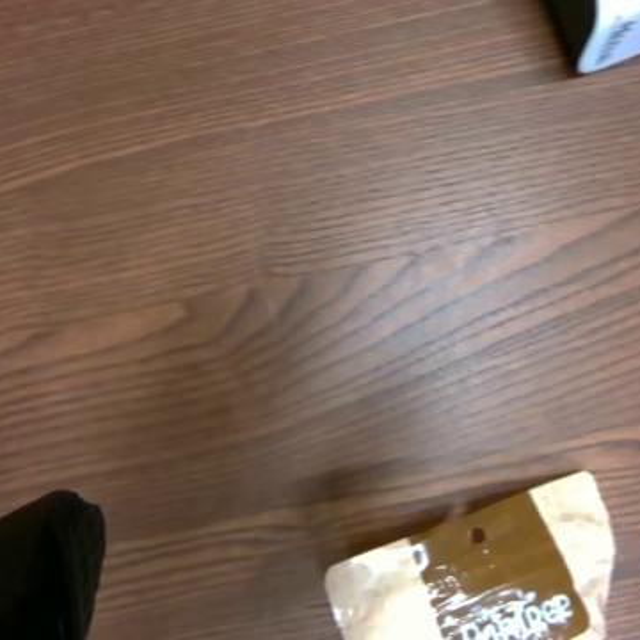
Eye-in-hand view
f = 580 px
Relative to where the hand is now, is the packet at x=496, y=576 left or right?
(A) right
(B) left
(A) right
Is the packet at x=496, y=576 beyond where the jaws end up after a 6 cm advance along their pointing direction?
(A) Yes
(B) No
(A) Yes
